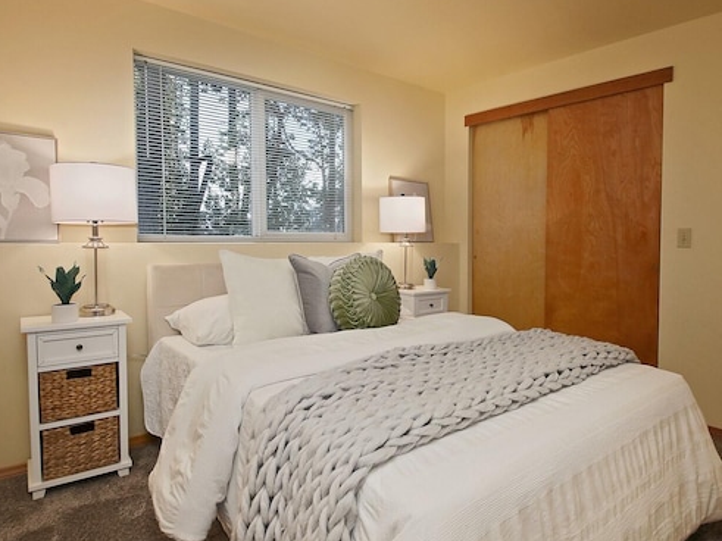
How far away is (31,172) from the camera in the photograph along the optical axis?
2398 mm

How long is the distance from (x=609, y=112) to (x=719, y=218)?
0.99 metres

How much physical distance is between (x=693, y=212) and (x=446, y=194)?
1986 millimetres

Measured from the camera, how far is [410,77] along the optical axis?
3732 millimetres

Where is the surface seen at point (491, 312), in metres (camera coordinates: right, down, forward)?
(1.13, 0.36, 3.96)

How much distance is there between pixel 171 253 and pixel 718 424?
11.0 feet

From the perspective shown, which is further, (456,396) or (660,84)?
(660,84)

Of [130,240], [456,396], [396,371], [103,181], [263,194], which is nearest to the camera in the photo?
[456,396]

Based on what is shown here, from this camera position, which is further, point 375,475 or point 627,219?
point 627,219

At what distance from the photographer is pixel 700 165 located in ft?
8.70

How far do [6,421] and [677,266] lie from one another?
3762 mm

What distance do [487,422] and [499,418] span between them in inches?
1.9

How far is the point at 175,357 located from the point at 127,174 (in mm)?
901

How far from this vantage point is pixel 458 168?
13.4ft

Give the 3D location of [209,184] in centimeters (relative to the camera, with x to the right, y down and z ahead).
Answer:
(-94, -54, 306)

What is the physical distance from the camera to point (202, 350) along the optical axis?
2.26 meters

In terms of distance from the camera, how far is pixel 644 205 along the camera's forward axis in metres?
2.92

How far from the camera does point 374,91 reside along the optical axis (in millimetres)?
3650

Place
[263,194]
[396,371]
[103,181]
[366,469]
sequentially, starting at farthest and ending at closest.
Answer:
[263,194]
[103,181]
[396,371]
[366,469]

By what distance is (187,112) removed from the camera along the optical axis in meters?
2.97

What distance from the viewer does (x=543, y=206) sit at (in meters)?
3.50

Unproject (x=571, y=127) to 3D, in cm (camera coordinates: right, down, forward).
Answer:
(153, -104, 327)
